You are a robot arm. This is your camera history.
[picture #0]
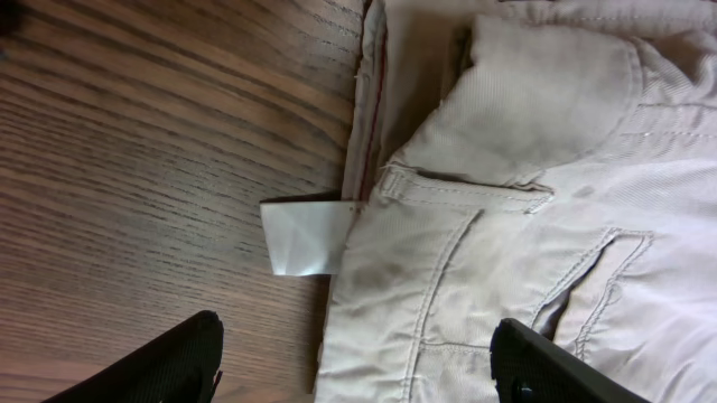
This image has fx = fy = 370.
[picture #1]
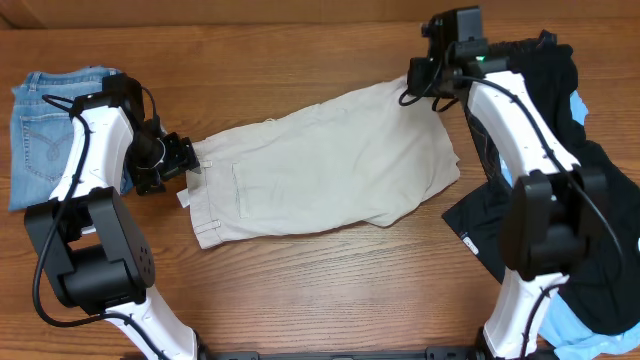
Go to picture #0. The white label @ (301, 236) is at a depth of 151 mm.
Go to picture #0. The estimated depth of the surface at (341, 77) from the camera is 121 mm.
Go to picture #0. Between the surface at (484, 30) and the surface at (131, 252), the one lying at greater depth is the surface at (131, 252).
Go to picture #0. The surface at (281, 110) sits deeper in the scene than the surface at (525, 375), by 46 mm.
